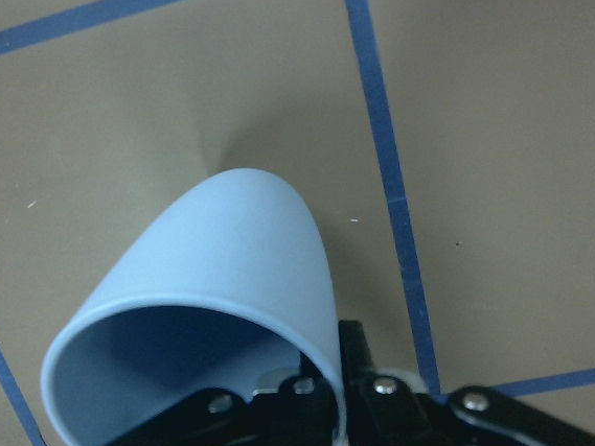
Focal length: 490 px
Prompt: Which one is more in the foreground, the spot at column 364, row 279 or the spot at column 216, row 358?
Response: The spot at column 216, row 358.

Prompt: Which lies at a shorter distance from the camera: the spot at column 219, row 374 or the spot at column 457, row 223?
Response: The spot at column 219, row 374.

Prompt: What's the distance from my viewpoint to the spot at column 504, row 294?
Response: 252 mm.

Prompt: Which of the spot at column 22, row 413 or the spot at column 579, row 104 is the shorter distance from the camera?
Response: The spot at column 579, row 104.

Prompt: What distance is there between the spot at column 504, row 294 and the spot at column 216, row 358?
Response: 155 mm.

